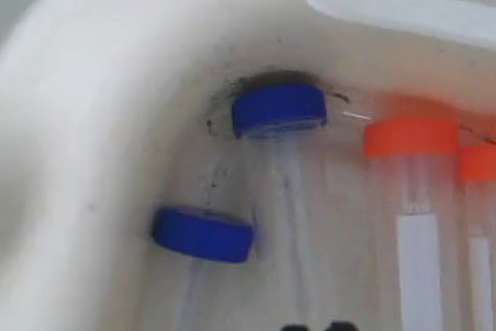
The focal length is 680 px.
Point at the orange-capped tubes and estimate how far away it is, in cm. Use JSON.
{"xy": [412, 137], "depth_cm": 24.0}
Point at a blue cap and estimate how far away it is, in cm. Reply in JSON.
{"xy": [279, 108], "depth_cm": 23.0}
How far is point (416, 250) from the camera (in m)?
0.258
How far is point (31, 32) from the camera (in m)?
0.118
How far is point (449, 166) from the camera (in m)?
0.258
